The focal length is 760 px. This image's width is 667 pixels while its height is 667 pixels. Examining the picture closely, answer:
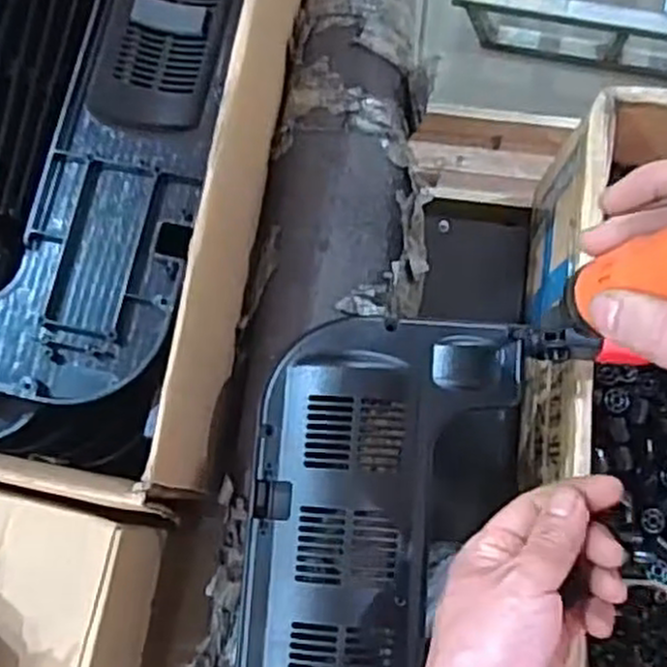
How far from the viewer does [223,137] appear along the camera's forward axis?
1.614 ft

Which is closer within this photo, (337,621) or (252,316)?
(337,621)

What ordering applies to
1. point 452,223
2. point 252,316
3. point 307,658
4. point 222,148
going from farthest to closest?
point 452,223 > point 252,316 > point 222,148 > point 307,658

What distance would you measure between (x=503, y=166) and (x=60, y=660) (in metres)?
0.651

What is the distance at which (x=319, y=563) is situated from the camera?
46.2 centimetres

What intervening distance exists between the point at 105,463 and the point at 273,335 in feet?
0.609

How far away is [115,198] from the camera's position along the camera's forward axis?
53.8cm

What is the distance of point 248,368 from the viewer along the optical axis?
1.896ft

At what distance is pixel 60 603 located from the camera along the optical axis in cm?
44.8

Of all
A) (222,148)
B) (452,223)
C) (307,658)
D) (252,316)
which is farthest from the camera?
(452,223)

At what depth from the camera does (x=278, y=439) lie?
0.485 metres

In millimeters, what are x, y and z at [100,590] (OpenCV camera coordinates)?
(-143, 158, 449)

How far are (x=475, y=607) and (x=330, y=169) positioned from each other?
13.03 inches

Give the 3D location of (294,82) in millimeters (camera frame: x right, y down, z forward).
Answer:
(-32, -192, 611)

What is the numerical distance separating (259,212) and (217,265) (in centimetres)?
11.1

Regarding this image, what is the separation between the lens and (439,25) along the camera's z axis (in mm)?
1583

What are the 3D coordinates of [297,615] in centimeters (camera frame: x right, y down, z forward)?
(-2.3, 17.5, 45.5)

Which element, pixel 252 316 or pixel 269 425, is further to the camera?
pixel 252 316

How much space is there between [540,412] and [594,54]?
1195 mm

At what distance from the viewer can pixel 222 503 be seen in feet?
1.725

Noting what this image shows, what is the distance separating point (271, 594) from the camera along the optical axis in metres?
0.461

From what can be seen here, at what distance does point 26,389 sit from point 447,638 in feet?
1.016

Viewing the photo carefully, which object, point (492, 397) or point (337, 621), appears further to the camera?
point (492, 397)
